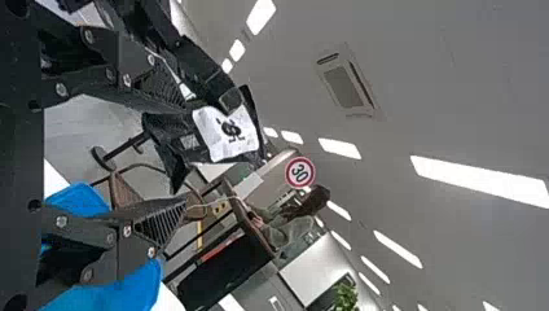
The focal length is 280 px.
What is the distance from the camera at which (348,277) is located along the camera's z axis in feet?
25.948

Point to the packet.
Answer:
[227,132]

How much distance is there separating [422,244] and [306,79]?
2.911 metres

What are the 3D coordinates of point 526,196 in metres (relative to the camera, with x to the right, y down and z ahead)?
(1.853, 0.313, 2.082)

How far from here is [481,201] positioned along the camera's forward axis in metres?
2.621

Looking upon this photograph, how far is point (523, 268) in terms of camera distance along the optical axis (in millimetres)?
2682

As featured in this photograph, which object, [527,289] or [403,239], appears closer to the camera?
[527,289]

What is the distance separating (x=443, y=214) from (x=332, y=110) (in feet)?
6.184

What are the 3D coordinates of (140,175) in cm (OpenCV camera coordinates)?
(-191.6, 29.4, 389.3)

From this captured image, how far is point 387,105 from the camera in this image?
2867 mm

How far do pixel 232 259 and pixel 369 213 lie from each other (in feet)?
11.716

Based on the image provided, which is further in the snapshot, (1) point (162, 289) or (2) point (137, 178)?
(2) point (137, 178)

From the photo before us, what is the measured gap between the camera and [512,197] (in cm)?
219.3

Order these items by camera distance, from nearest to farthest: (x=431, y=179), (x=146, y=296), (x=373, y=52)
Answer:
1. (x=146, y=296)
2. (x=373, y=52)
3. (x=431, y=179)

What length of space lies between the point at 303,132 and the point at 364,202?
167.4 centimetres

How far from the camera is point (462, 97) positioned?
2.093 metres

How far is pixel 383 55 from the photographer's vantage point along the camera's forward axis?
8.215 feet

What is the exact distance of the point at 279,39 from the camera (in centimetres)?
396.2
